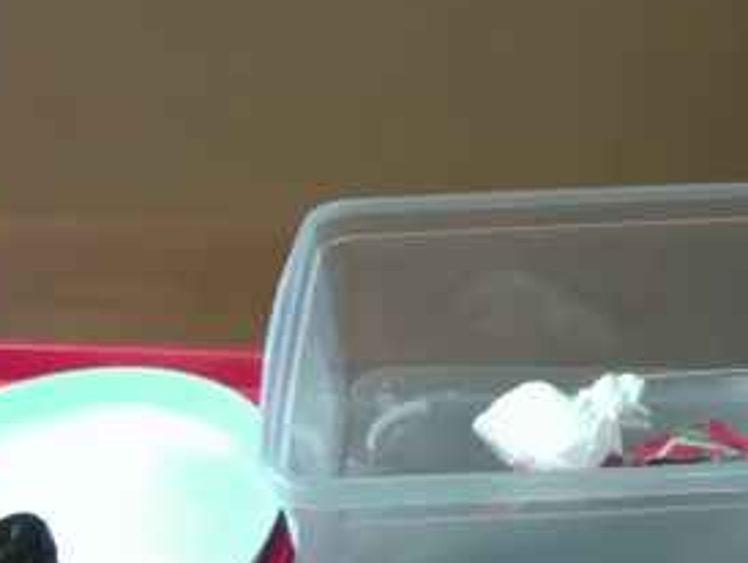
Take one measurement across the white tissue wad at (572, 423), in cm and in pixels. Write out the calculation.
Actual span ≈ 7.4 cm
Edge pixels: (476, 431), (648, 418)
Span in the image = √((648 − 476)² + (431 − 418)²) = 172 px
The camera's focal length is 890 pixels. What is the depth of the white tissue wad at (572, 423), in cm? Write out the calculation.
Depth = focal length × actual span ÷ span in the image = 890 × 7.4 ÷ 172 = 38.3 cm
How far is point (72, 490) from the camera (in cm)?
36.6
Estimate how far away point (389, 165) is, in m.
0.614
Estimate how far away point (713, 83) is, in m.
0.577
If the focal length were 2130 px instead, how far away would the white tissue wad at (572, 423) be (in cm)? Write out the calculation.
Depth = focal length × actual span ÷ span in the image = 2130 × 7.4 ÷ 172 = 91.6 cm
